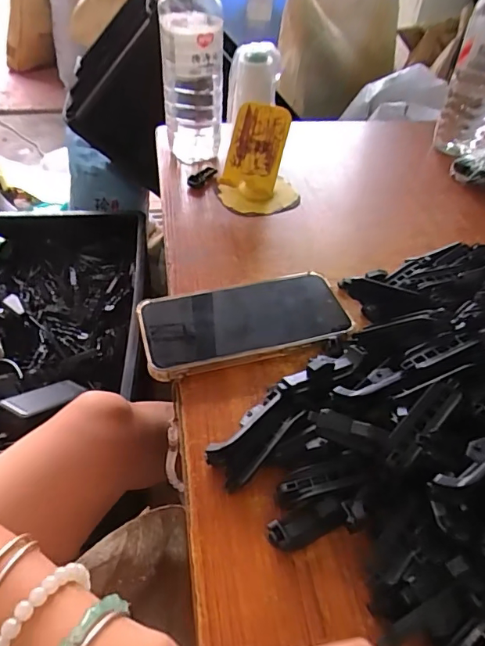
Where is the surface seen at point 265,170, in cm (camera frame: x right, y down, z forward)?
(2.5, -16.3, 50.9)

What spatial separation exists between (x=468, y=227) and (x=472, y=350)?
0.902ft

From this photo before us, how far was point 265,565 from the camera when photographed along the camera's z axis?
26.7cm

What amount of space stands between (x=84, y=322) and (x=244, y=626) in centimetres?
70.0

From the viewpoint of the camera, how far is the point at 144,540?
320 mm

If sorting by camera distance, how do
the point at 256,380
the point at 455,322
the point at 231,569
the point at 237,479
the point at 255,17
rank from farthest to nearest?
the point at 255,17, the point at 256,380, the point at 455,322, the point at 237,479, the point at 231,569

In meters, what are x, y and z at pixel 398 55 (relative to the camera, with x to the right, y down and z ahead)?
(0.494, -0.847, 1.504)

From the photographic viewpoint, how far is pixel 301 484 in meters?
0.286

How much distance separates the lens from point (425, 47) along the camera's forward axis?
1317mm

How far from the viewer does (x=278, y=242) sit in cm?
49.6

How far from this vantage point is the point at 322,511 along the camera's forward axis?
0.277 metres

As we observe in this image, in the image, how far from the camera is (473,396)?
0.974 ft

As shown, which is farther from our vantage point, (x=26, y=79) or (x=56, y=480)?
(x=26, y=79)

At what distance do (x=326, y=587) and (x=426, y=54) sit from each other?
4.868 ft

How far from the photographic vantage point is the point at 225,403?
345mm

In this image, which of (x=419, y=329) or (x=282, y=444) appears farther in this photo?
(x=419, y=329)

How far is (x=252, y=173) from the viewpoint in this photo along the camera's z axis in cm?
51.1

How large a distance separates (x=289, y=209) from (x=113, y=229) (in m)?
0.588

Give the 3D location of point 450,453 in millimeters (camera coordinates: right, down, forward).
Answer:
(118, 74, 269)

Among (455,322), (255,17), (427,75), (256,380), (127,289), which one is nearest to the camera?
(455,322)

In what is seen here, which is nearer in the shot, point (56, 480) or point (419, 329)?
point (419, 329)

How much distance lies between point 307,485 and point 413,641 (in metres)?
0.091

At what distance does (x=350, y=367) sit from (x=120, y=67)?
800mm
